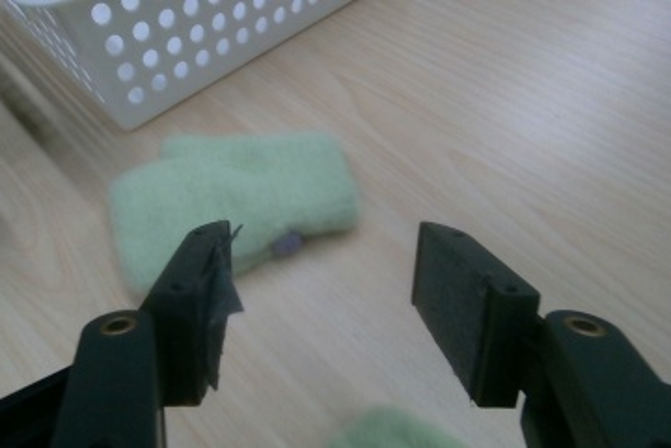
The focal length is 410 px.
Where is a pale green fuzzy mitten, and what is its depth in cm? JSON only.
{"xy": [246, 200], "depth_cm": 18.1}
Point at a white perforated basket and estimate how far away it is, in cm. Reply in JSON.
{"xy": [172, 47], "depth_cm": 21.5}
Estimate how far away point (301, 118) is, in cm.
23.6
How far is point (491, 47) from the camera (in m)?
0.26
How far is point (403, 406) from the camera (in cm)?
15.2
